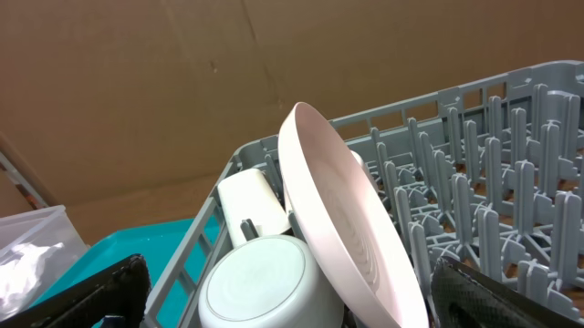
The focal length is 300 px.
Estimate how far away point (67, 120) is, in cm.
73.4
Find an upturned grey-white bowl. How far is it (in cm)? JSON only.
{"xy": [260, 292], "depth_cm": 20.8}
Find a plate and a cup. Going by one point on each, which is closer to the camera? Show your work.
Plate: pixel (347, 219), depth: about 25.9 cm
Cup: pixel (251, 200), depth: about 34.0 cm
Comparison: 25.9 < 34.0
Closer to the camera: plate
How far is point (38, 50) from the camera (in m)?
0.649
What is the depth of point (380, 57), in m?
0.540
